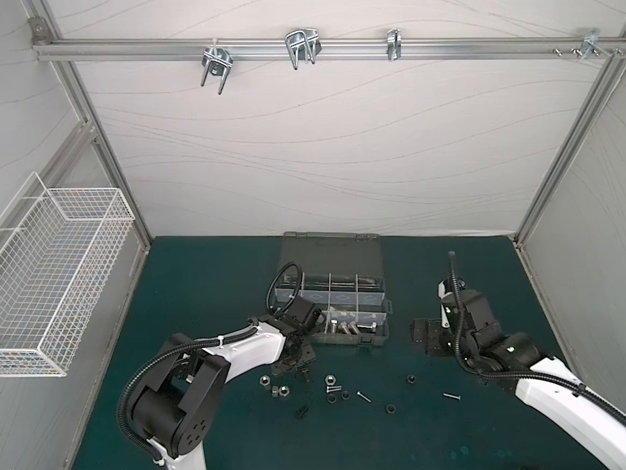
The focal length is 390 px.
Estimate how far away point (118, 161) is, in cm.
105.8
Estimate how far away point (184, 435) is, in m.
0.472
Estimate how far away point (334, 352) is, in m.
1.014
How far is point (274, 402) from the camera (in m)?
0.911
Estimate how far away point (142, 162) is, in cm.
106.1
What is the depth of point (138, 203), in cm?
117.1
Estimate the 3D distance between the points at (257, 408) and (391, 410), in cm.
30.3
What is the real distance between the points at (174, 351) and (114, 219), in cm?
39.6
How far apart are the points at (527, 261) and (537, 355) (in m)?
0.811
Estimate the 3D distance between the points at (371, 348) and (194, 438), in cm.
59.4
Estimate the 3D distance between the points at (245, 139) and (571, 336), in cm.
100.9
